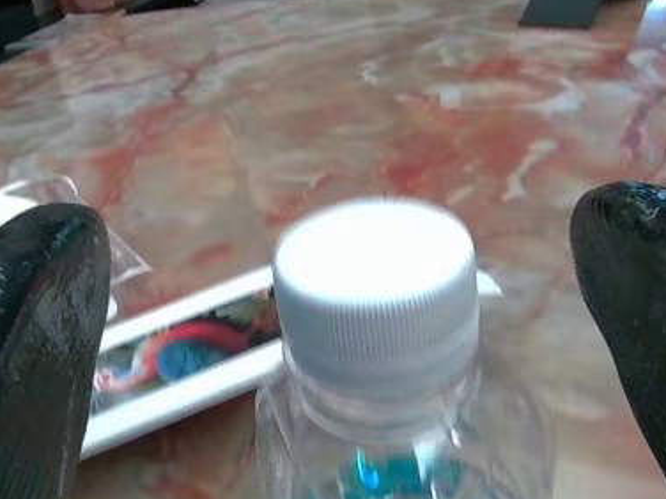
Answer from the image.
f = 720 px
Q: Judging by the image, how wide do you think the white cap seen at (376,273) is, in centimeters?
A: 2.8
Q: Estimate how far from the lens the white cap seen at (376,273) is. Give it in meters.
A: 0.098
